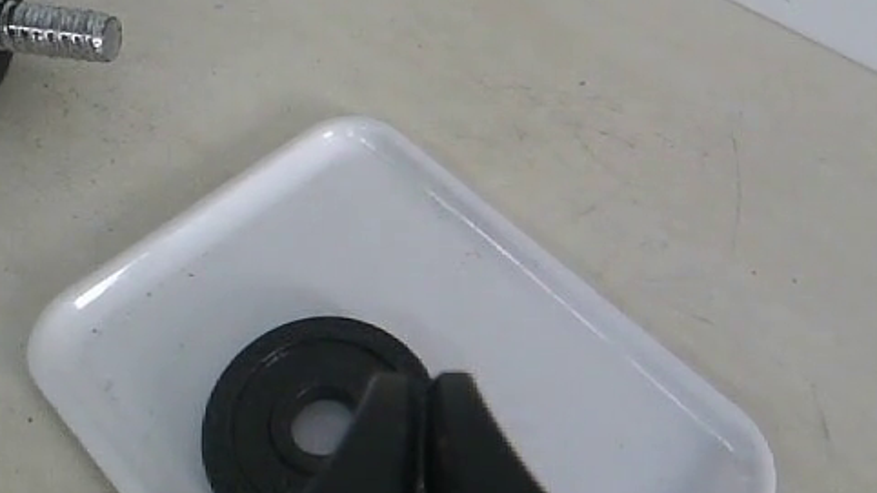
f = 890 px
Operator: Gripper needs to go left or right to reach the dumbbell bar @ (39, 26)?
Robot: left
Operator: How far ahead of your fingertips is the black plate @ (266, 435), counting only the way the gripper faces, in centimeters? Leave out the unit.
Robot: 19.4
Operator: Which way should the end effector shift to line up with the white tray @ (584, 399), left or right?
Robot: right
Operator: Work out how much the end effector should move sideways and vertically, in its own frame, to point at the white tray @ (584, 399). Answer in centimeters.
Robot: right 6.5; down 13.9
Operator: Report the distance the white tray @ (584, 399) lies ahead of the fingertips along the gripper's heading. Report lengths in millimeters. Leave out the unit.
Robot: 222
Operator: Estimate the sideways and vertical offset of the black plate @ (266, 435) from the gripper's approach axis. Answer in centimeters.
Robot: left 6.3; down 13.6
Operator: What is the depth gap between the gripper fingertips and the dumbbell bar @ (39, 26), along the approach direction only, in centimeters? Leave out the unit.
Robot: 32.0
